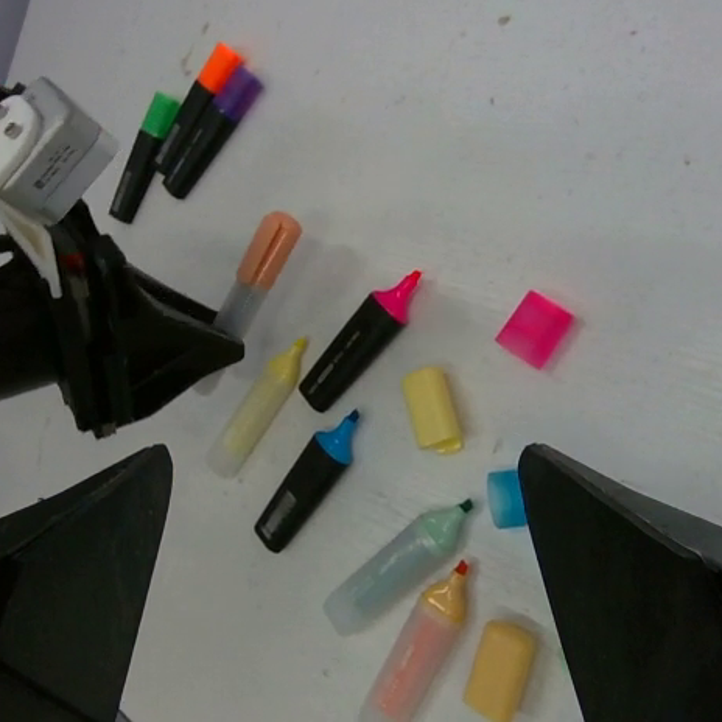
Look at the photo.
the blue cap at (504, 500) distance from the orange cap at (277, 235) (mm)	180
the orange cap at (277, 235) span (mm)	43
the orange cap at (277, 235) physical width (mm)	22
foreground pick, the orange cap at (277, 235) vs the purple cap at (241, 87)	orange cap
